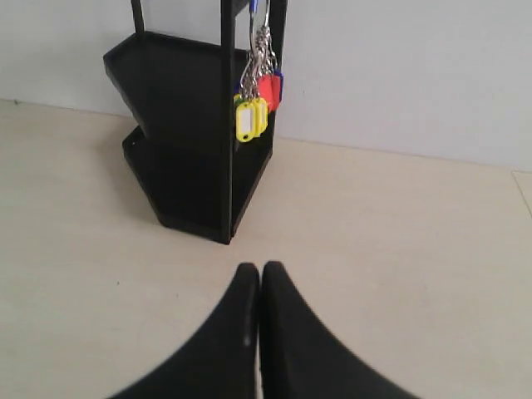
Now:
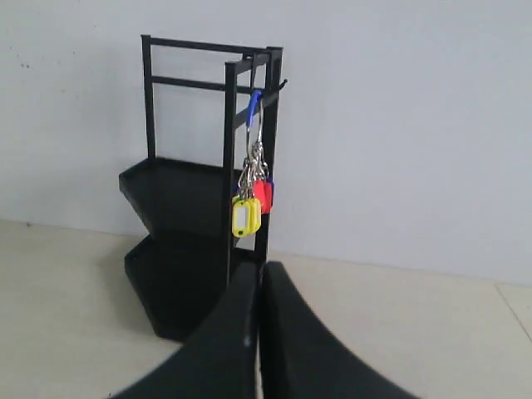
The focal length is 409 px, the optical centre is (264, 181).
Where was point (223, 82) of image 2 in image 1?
out of view
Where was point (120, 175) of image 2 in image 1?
[105, 57]
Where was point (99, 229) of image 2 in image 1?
[92, 108]
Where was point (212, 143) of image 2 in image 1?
[209, 13]
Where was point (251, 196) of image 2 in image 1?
[256, 96]
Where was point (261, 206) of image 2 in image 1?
[267, 105]
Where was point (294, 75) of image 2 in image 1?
out of view
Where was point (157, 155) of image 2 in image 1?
[146, 28]
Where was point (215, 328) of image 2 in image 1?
on the gripper
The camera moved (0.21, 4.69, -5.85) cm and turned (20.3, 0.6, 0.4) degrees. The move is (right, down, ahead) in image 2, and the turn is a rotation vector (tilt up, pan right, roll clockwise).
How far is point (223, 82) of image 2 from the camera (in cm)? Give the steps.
In image 1: out of view, so can't triangulate
Estimated depth ≈ 68.9 cm
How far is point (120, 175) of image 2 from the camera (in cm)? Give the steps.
In image 1: (105, 57)
Lens distortion: small
Without the rotation = (105, 57) rotated by (-20.3, -0.6, -0.4) degrees = (106, 206)
Shift in y = 206 − 175 = 31 px
Pixels from centre = 206 − 181 = 25 px
Depth = (focal length × move down − pixels from centre × move ahead) / shift = (409 × 4.69 − 25 × (-5.85)) / 31 = (1918.21 − (-146.25)) / 31 = 2064.46 / 31 = 66.6 cm
